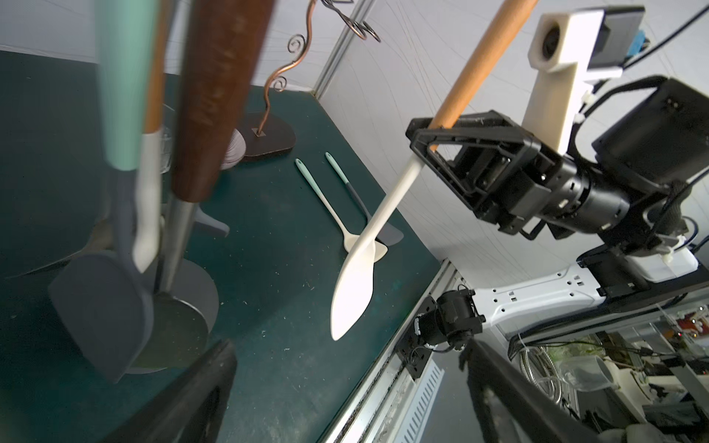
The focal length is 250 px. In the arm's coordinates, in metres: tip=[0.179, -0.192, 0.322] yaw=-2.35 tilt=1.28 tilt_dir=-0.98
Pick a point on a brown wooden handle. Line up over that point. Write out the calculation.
Brown wooden handle: at (227, 23)
Going straight down, the gripper lands at: (198, 426)
Error right in the picture ≈ -0.076 m (measured parallel to the ground, though from here the point appears right of the landing spot)
Error up in the picture ≈ 0.051 m
Picture right, in the arm's axes = (cos(yaw), sin(yaw)) = (cos(-2.35), sin(-2.35)) = (-0.703, -0.711)
Picture up, in the arm's axes = (-sin(yaw), cos(yaw)) = (0.711, -0.703)
Move = error right × picture right + error up × picture up = -0.076 × (-0.703, -0.711) + 0.051 × (0.711, -0.703) = (0.090, 0.018) m
Goal = tip + move = (0.179, -0.192) + (0.090, 0.018) = (0.269, -0.174) m
Length of the move = √(0.090² + 0.018²) = 0.092 m
Lined up already (within 0.02 m)? 0.092 ≥ 0.02, so no
